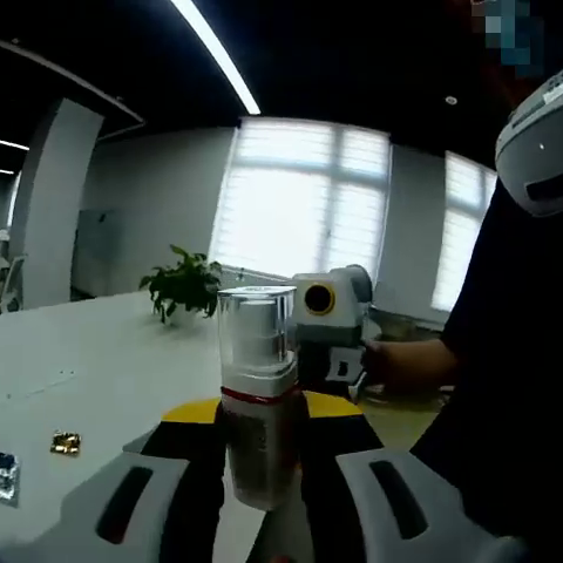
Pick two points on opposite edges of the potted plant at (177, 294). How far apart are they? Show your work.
Real size ≈ 32.9 cm
Edges: (170, 321), (190, 253)
Size in the image = √((190 − 170)² + (321 − 253)²) = 71 px
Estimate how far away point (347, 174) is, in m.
2.287
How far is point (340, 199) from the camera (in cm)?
233.5
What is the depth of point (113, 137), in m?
2.944
